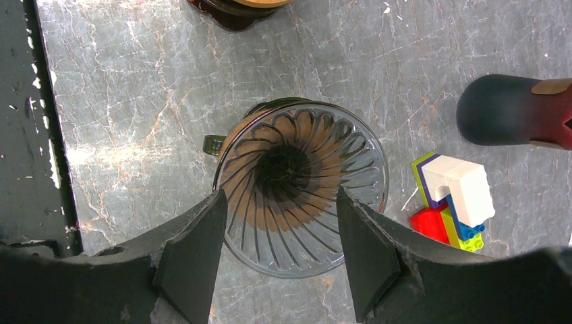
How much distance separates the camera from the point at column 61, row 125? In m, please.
0.263

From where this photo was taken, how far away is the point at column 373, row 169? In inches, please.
7.7

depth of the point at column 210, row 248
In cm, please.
11.6

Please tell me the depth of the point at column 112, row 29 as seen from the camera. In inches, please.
10.2

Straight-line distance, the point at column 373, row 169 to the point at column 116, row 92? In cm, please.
23.8

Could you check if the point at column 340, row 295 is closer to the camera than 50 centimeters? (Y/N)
Y

